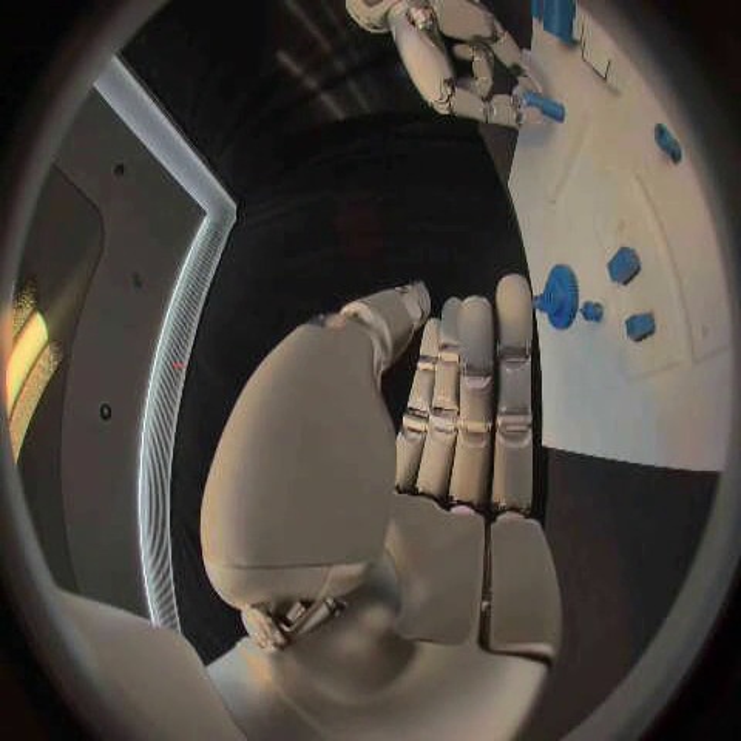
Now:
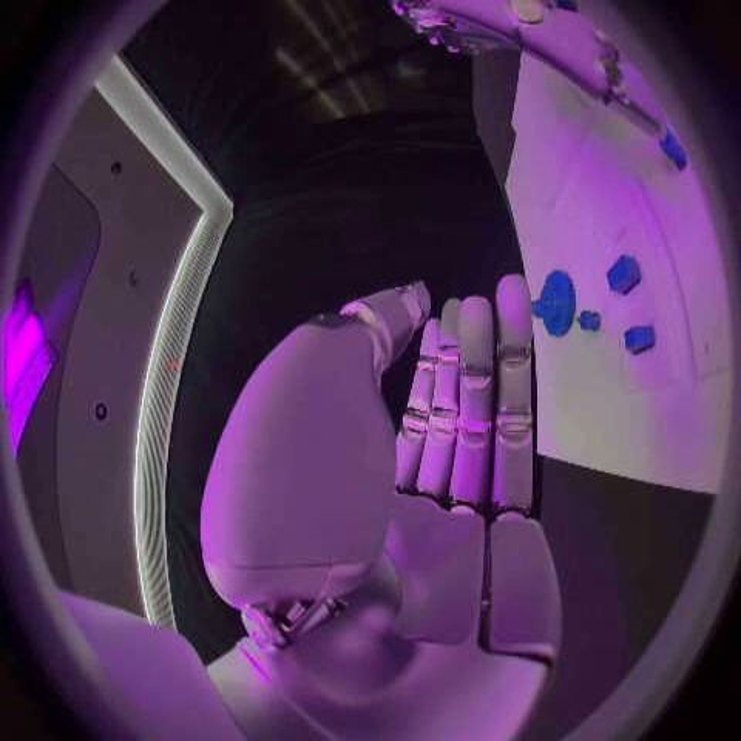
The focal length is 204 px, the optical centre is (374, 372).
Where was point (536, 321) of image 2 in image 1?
[540, 315]
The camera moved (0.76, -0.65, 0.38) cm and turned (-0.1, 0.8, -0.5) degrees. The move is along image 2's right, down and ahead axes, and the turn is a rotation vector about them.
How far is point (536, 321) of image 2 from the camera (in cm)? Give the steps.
Same point in image 1: (540, 315)
Lens distortion: too large to triangulate
Estimated depth: about 24.7 cm
